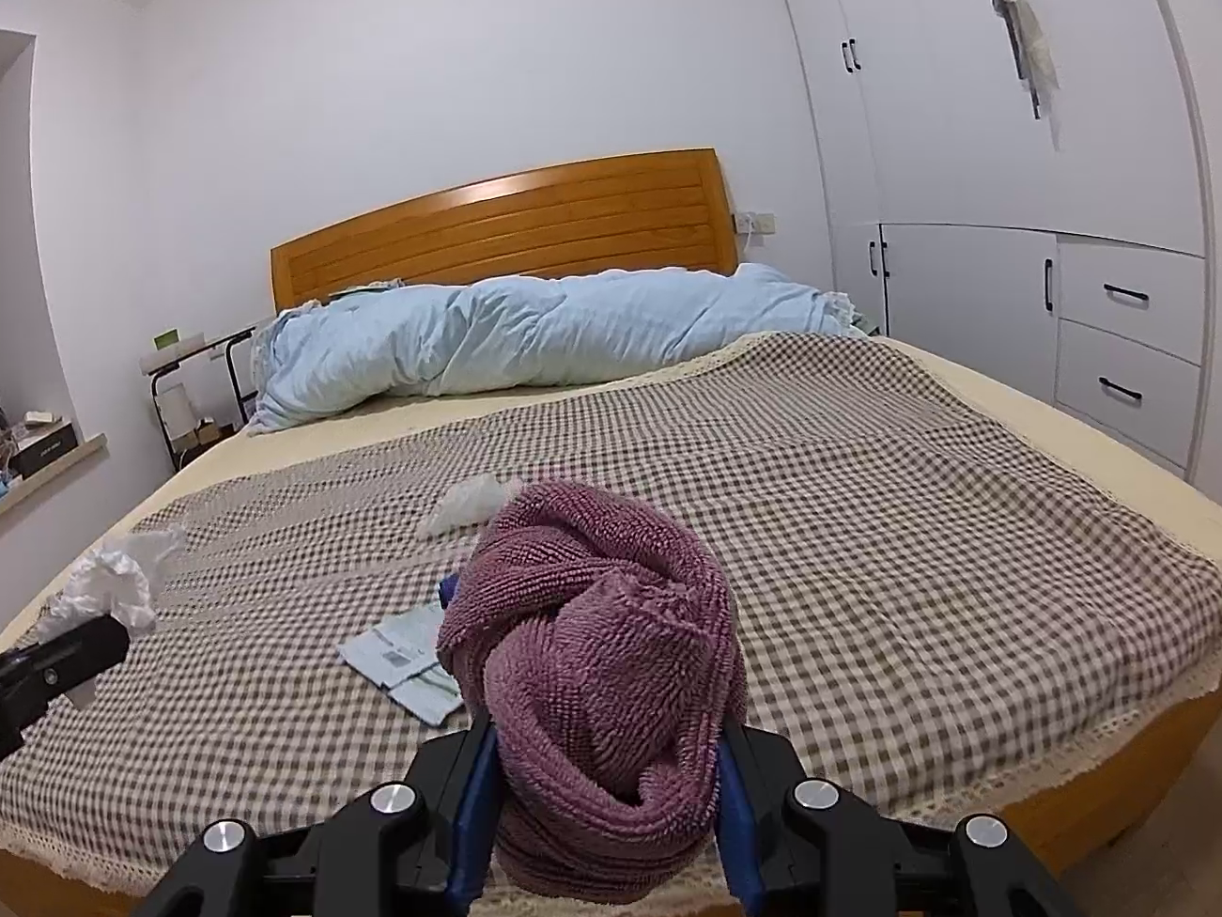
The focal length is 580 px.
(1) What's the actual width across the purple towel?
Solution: 0.047 metres.
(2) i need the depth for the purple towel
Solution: 0.103 metres.
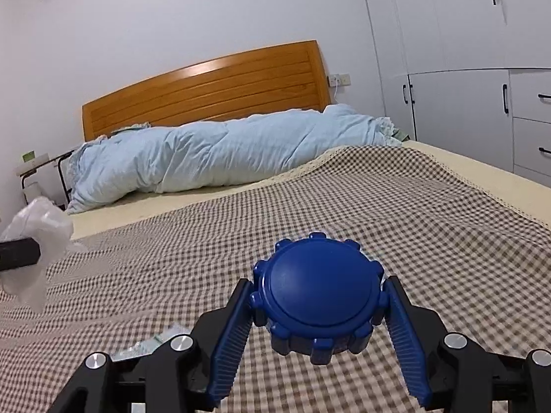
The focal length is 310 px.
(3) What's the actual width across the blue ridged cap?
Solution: 0.048 metres.
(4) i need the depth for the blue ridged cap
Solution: 0.102 metres.
